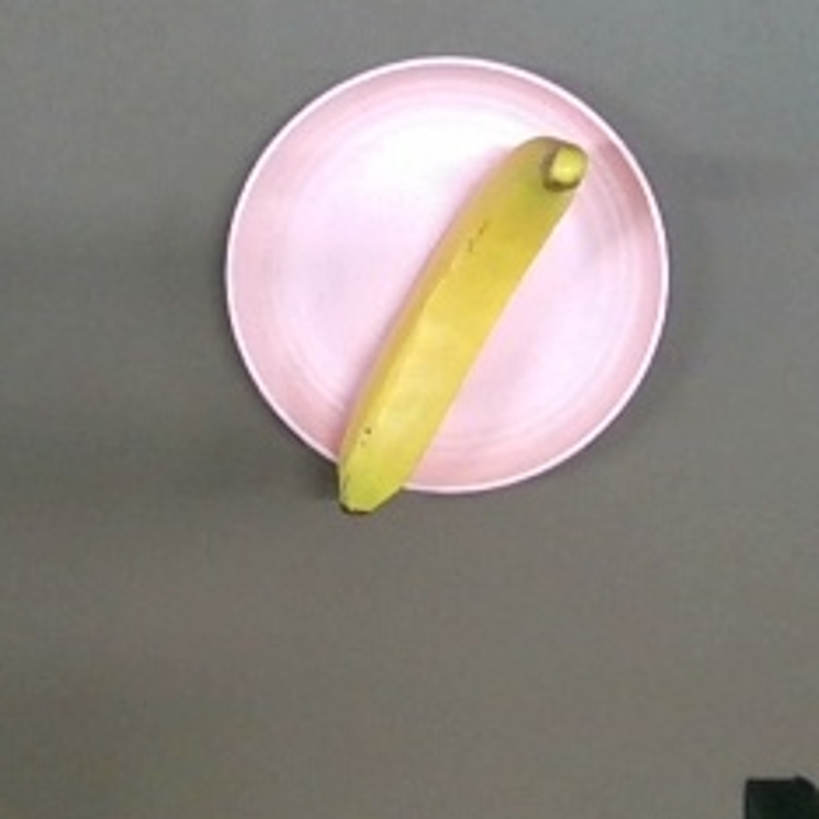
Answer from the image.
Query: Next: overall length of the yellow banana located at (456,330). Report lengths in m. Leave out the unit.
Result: 0.185
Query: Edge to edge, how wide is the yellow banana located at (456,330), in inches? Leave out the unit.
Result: 1.4
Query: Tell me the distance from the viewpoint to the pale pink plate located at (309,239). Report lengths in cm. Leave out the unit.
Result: 62.2
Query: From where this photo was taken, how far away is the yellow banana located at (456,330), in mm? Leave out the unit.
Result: 580
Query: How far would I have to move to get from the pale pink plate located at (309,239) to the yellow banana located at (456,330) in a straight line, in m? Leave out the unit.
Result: 0.089
